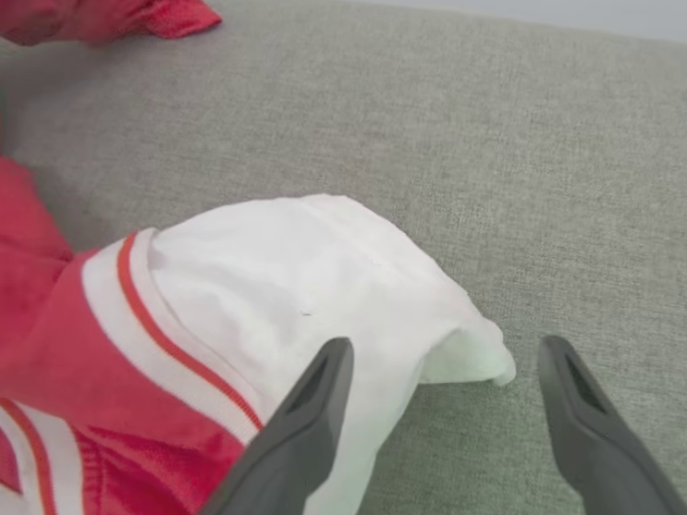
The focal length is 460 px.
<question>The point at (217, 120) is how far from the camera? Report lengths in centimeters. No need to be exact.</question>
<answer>Approx. 24 cm</answer>
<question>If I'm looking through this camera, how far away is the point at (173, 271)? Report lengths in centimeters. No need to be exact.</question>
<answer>Approx. 16 cm</answer>
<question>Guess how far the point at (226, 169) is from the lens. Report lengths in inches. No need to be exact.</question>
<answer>Approx. 9 in</answer>
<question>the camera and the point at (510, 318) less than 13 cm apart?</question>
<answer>No</answer>
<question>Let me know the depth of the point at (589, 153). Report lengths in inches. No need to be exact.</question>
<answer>Approx. 8 in</answer>
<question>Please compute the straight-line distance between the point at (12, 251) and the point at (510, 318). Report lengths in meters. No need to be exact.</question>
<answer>Approx. 0.17 m</answer>
